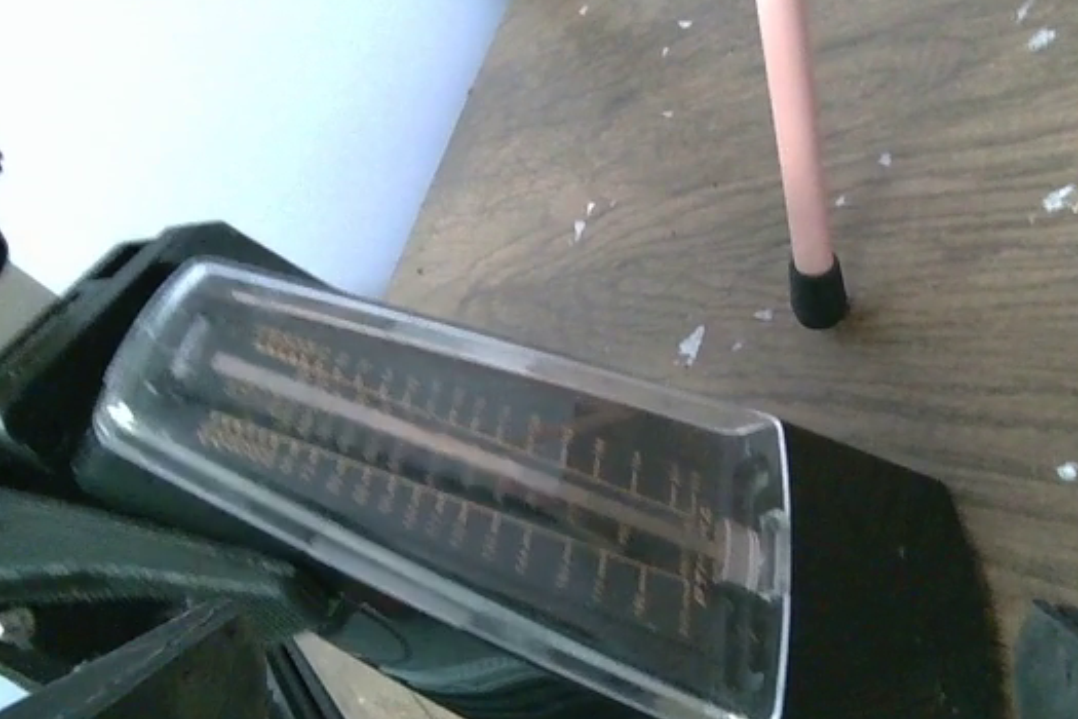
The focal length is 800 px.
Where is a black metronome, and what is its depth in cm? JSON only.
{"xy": [695, 598], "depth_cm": 15.4}
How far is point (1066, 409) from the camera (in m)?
0.214
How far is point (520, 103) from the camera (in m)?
0.677
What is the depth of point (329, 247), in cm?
80.6
